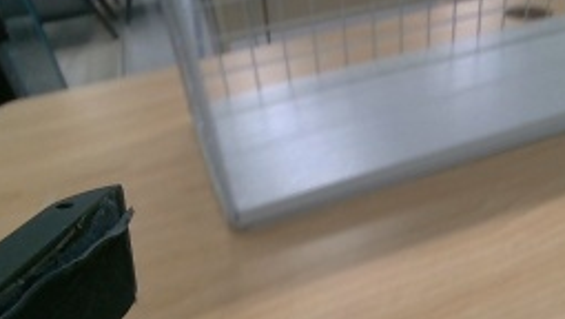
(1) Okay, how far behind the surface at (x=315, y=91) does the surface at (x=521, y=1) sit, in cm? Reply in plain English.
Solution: It's 14.3 cm farther away.
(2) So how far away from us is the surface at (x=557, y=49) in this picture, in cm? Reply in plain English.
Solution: Around 40.2 cm.
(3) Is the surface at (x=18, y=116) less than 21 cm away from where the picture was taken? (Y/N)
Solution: N
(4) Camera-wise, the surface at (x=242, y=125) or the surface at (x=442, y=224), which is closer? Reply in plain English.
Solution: The surface at (x=442, y=224) is the nearer one.
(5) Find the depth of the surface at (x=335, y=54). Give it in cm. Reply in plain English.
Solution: Depth: 48.3 cm.
